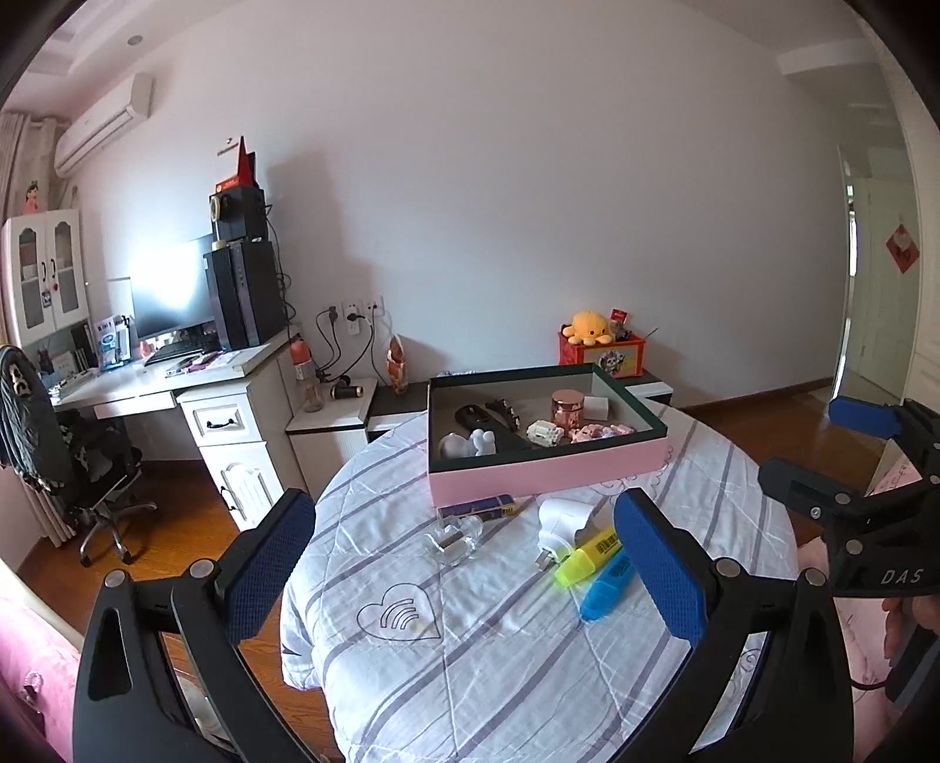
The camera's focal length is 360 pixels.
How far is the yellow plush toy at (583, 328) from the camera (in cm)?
144.0
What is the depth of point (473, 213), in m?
1.333
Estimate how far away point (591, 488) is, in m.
0.381
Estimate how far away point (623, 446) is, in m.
0.373
